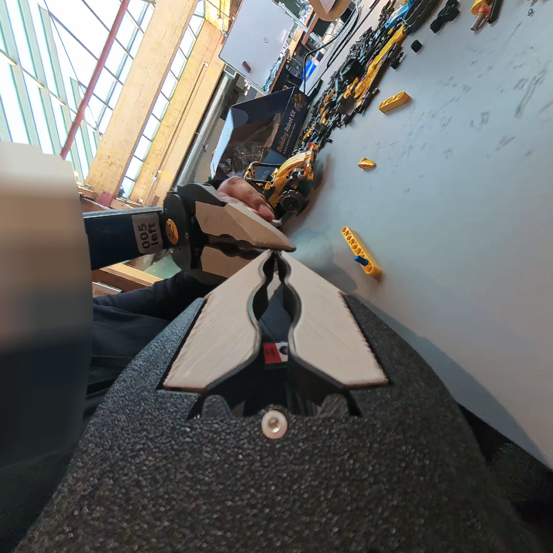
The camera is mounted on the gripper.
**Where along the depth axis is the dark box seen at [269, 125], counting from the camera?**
Somewhere near 27.9 inches.

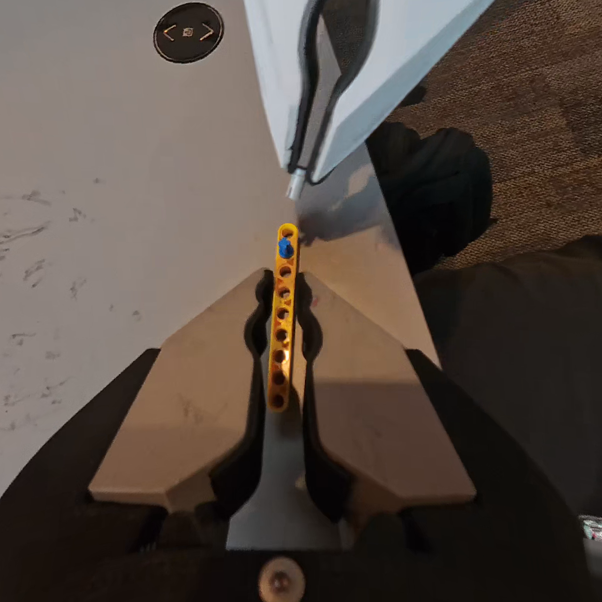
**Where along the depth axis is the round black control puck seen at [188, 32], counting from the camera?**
Somewhere near 7.6 inches.

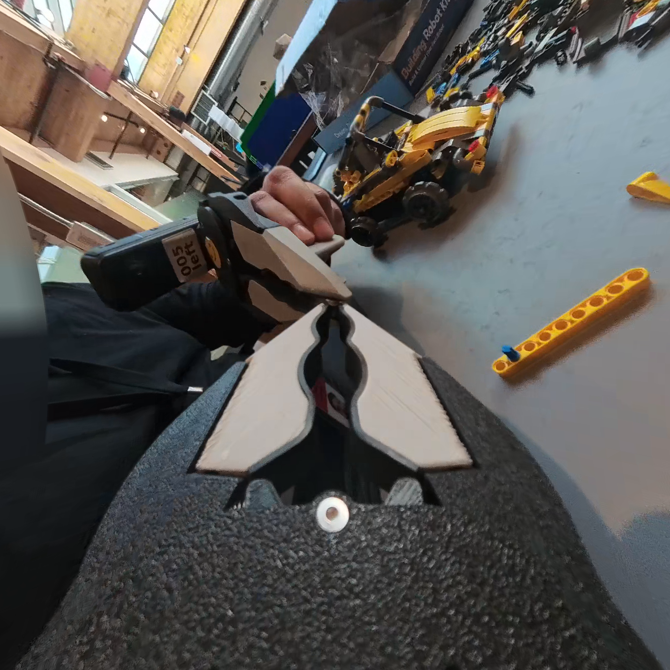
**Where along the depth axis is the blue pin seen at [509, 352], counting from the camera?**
Somewhere near 5.4 inches.

